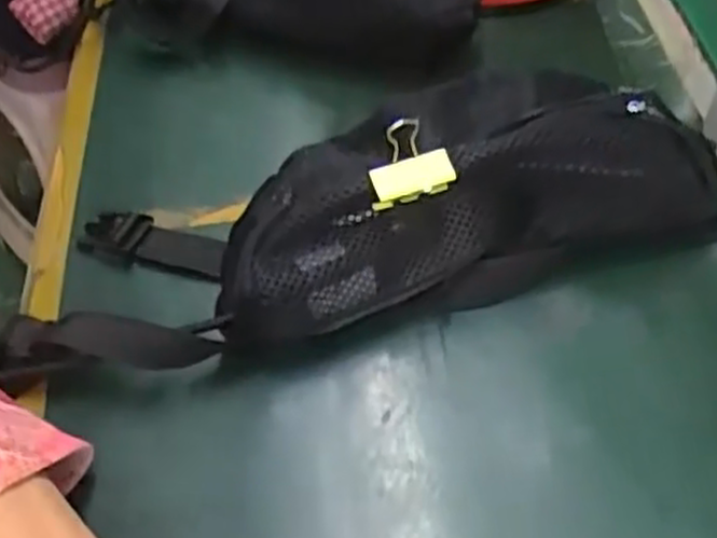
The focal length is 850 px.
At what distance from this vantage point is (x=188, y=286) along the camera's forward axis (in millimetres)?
490

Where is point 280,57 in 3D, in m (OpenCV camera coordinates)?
(-0.053, -0.146, 0.583)

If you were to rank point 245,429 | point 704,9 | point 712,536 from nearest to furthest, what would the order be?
point 712,536 < point 245,429 < point 704,9

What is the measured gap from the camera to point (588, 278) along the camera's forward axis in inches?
18.00

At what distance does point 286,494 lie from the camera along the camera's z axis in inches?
15.82

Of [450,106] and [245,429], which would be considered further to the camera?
[450,106]

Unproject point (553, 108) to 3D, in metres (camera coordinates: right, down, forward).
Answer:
(0.100, -0.083, 0.436)

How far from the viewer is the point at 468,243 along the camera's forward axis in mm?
441

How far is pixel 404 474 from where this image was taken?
0.401 meters

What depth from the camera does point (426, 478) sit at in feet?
1.310

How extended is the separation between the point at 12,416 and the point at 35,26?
0.618 meters

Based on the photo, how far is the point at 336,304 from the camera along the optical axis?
0.430 m

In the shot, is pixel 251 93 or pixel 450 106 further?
pixel 251 93

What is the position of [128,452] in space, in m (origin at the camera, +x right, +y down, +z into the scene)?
(-0.114, 0.091, 0.426)

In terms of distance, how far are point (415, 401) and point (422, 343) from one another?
0.032 metres

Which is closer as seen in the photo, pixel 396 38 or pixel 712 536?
pixel 712 536

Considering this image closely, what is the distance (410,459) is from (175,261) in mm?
176

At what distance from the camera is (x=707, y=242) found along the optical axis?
464mm

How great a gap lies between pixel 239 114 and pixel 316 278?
0.636ft

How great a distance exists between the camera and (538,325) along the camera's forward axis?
1.452 ft

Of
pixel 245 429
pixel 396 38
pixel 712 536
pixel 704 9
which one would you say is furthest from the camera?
pixel 704 9

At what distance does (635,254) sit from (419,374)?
13.6 centimetres

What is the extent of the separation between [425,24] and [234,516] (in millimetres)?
329
